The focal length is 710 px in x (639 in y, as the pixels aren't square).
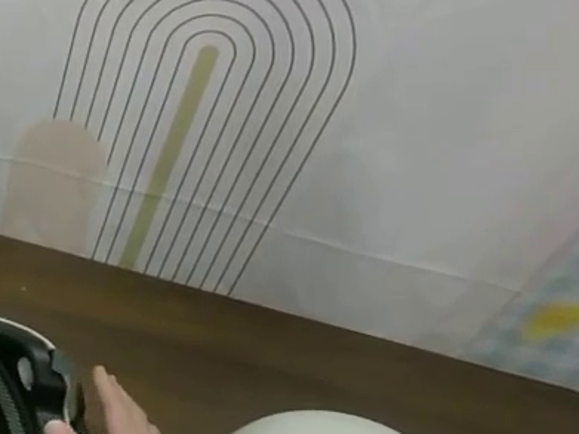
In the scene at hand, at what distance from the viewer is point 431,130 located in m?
0.68

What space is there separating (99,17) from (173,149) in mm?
163

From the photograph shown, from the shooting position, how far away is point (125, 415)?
1.509 feet

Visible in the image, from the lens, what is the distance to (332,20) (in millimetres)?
605

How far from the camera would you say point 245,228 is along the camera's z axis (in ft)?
2.48

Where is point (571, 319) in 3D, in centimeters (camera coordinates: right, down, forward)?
(27.3, 11.4, 85.2)

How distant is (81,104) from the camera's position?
25.39 inches

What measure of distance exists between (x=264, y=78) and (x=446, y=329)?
1.257ft

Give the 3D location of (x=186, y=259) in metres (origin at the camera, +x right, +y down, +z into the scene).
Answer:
(-0.109, 0.053, 0.786)

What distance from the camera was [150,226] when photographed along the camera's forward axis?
756 mm

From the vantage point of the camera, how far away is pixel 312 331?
806mm

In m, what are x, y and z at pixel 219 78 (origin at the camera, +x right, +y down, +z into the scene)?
(-0.060, -0.138, 0.646)

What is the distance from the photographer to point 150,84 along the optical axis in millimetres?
642

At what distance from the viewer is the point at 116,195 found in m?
0.72

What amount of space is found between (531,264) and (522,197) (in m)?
0.10
